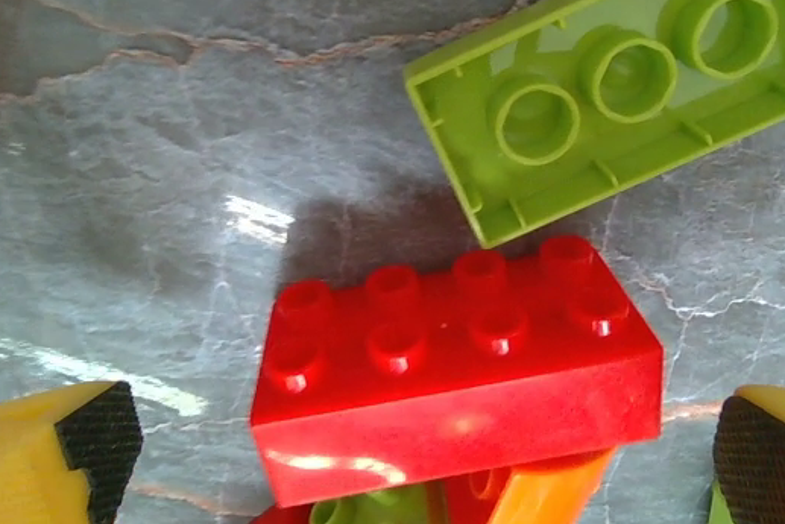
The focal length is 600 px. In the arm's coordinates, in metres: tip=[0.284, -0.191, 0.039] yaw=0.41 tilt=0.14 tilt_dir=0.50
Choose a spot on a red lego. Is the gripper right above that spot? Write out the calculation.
Red lego: at (489, 363)
Where the gripper would land: (426, 412)
Offset right in the picture ≈ 0.009 m
Offset up in the picture ≈ 0.009 m
Picture right, in the arm's axes = (cos(yaw), sin(yaw)) = (cos(0.41), sin(0.41)) = (0.917, 0.399)
Picture up, in the arm's axes = (-sin(yaw), cos(yaw)) = (-0.399, 0.917)
Move = offset right · picture right + offset up · picture up = 0.009 · (0.917, 0.399) + 0.009 · (-0.399, 0.917) = (0.005, 0.012) m
Target = tip + move = (0.284, -0.191) + (0.005, 0.012) = (0.289, -0.179) m
Length of the move = √(0.005² + 0.012²) = 0.013 m
Lined up (within 0.02 m)? 0.013 < 0.02, so yes
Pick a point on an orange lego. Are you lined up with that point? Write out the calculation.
Orange lego: at (512, 509)
Where the gripper would land: (426, 412)
Offset right in the picture ≈ 0.014 m
Offset up in the picture ≈ -0.021 m
Picture right, in the arm's axes = (cos(yaw), sin(yaw)) = (cos(0.41), sin(0.41)) = (0.917, 0.399)
Picture up, in the arm's axes = (-sin(yaw), cos(yaw)) = (-0.399, 0.917)
Move = offset right · picture right + offset up · picture up = 0.014 · (0.917, 0.399) + (-0.021) · (-0.399, 0.917) = (0.021, -0.014) m
Target = tip + move = (0.284, -0.191) + (0.021, -0.014) = (0.305, -0.205) m
Length of the move = √(0.021² + (-0.014)²) = 0.025 m
Lined up (within 0.02 m)? 0.025 ≥ 0.02, so no
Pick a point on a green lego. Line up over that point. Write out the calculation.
Green lego: at (715, 37)
Where the gripper would land: (426, 412)
Offset right in the picture ≈ 0.049 m
Offset up in the picture ≈ 0.053 m
Picture right, in the arm's axes = (cos(yaw), sin(yaw)) = (cos(0.41), sin(0.41)) = (0.917, 0.399)
Picture up, in the arm's axes = (-sin(yaw), cos(yaw)) = (-0.399, 0.917)
Move = offset right · picture right + offset up · picture up = 0.049 · (0.917, 0.399) + 0.053 · (-0.399, 0.917) = (0.024, 0.068) m
Target = tip + move = (0.284, -0.191) + (0.024, 0.068) = (0.308, -0.123) m
Length of the move = √(0.024² + 0.068²) = 0.072 m
Lined up to begin with (within 0.02 m)? 0.072 ≥ 0.02, so no
